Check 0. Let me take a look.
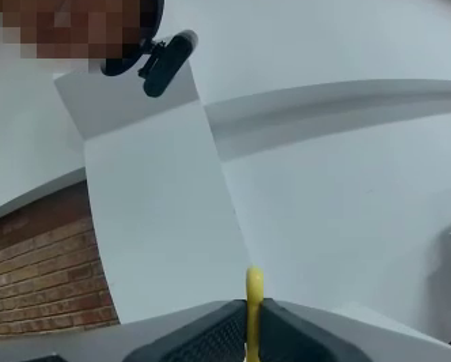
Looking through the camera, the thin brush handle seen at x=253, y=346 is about 3.6 inches away.
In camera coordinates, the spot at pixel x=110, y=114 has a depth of 23.2 inches.
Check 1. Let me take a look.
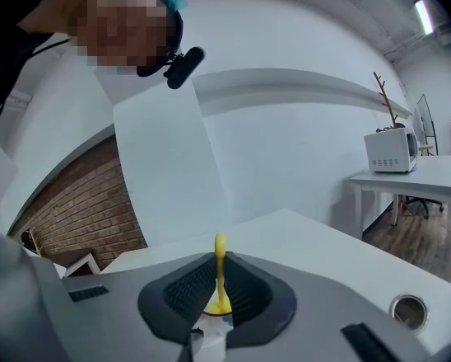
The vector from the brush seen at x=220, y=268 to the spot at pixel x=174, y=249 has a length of 15.4 inches.
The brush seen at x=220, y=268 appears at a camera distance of 3.8 inches.
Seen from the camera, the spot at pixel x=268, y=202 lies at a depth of 27.3 inches.
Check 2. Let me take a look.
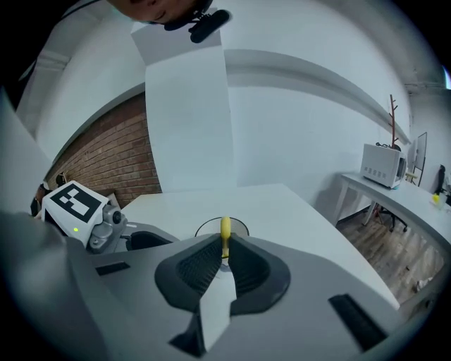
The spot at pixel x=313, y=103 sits 20.3 inches from the camera.
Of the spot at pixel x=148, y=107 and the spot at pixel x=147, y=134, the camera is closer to the spot at pixel x=148, y=107.
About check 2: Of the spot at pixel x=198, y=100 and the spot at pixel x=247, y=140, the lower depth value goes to the spot at pixel x=198, y=100.
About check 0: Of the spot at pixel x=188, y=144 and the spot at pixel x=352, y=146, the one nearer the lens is the spot at pixel x=188, y=144.
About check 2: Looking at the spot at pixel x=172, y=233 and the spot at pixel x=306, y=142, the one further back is the spot at pixel x=306, y=142.
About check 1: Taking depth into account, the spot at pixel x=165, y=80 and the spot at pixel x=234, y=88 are 15.4 inches apart.
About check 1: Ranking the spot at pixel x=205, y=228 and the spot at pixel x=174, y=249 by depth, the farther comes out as the spot at pixel x=205, y=228.
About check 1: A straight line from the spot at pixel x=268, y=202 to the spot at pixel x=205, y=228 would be 15.8 inches long.
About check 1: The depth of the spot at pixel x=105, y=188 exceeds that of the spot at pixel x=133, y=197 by 5.6 inches.
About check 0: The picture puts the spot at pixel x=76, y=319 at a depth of 24.8 inches.
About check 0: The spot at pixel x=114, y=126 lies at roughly 24.0 inches from the camera.
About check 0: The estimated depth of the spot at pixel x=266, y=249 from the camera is 26.3 inches.
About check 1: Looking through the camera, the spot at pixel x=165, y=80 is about 17.9 inches away.
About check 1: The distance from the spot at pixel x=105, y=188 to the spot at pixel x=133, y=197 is 15.3 inches.
